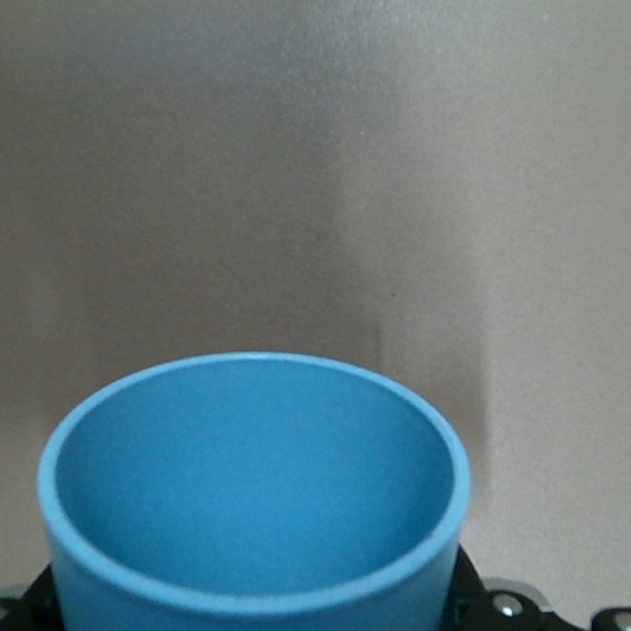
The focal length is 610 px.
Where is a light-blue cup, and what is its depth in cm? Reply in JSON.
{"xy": [256, 510], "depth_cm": 14.9}
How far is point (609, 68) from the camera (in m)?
0.164
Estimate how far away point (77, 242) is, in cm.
17.1
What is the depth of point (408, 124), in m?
0.166
